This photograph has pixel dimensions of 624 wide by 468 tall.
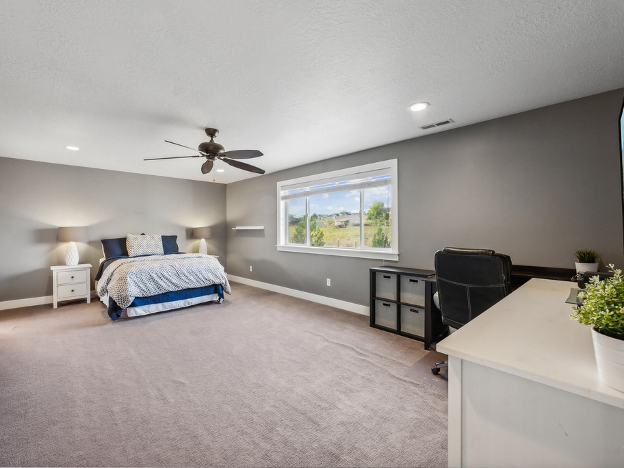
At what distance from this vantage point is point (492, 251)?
2077 mm

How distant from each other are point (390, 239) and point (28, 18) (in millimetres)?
3741

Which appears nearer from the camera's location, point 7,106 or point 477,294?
point 477,294

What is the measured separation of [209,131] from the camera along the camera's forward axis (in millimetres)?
3170

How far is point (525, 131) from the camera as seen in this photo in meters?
2.84

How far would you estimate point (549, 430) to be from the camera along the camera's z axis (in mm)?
773

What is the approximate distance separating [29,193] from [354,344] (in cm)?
547

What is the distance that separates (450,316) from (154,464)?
84.5 inches

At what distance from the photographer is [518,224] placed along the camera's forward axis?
290 centimetres

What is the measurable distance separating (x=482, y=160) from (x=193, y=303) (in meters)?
4.30

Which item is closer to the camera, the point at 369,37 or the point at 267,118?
the point at 369,37

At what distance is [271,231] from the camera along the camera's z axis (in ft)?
18.8

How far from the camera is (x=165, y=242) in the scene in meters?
5.62

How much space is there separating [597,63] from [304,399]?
306cm

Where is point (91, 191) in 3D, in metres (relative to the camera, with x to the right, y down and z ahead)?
(-3.95, -0.76, 5.13)

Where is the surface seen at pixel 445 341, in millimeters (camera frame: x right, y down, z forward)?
(425, 343, 952)

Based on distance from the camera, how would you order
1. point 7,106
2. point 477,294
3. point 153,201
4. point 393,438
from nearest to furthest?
point 393,438, point 477,294, point 7,106, point 153,201

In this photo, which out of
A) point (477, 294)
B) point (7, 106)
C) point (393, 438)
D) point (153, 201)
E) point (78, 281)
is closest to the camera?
point (393, 438)

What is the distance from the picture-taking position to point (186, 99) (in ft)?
8.19

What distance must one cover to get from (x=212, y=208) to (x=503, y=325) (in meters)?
6.46

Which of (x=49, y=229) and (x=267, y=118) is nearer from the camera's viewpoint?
(x=267, y=118)

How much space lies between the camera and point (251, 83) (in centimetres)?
224

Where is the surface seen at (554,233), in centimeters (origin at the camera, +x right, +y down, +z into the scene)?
(218, 0, 271)
